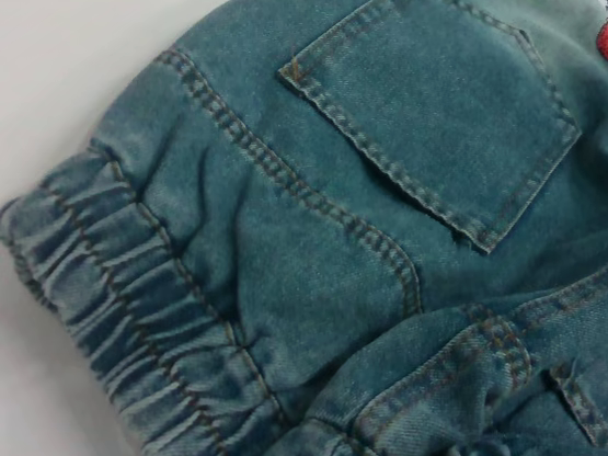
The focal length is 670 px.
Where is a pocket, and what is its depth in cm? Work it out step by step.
Location: (442, 91)
Endpoints: (355, 12), (542, 184)
Span in the image = sqrt((542 - 355)^2 + (184 - 12)^2) = 254 px
Real span: about 12.3 cm
Distance from the camera = focal length * real span / span in the image = 670 * 12.3 / 254 = 32.4 cm
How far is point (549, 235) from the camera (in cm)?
31.0
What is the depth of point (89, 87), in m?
0.27
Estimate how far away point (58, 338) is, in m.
0.23
